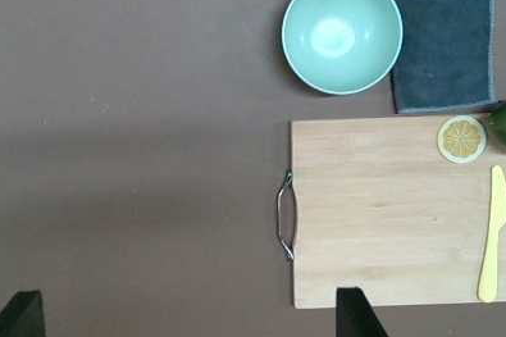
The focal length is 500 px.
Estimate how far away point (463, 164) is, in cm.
59.9
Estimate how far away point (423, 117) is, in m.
0.596
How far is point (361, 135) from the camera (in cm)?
59.5
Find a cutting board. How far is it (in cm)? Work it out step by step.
Location: (391, 215)
Edge pixels: (424, 116), (427, 302)
Size in the image = sqrt((427 - 424)^2 + (302 - 116)^2) = 186 px
Real size: about 23.3 cm
Depth = focal length * real size / size in the image = 500 * 23.3 / 186 = 62.6 cm
